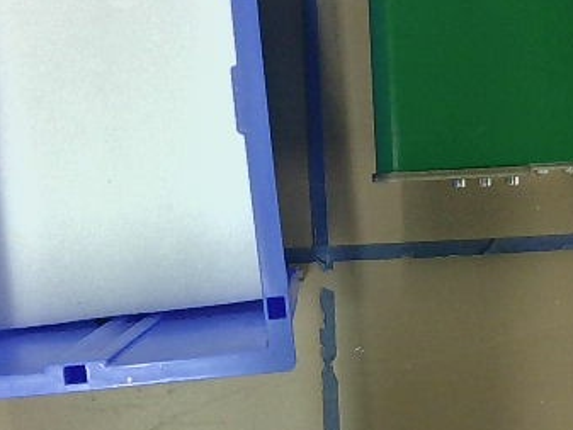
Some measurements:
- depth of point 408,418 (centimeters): 48.9
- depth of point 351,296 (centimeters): 48.8
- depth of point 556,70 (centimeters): 41.1
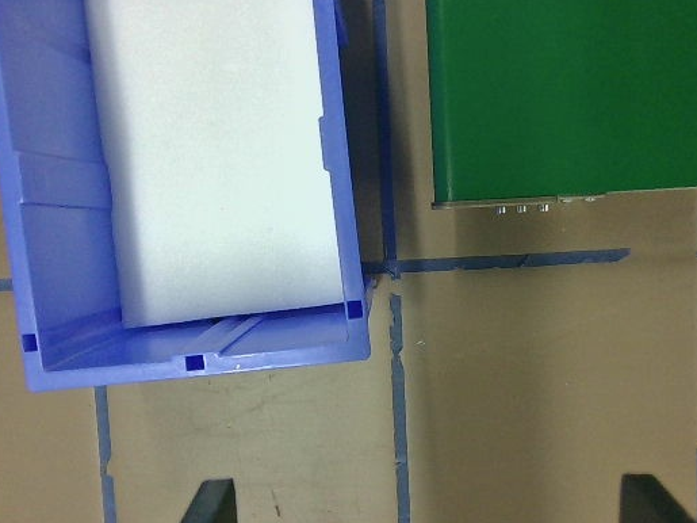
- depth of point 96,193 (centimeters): 44.5
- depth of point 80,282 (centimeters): 41.9
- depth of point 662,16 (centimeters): 39.7
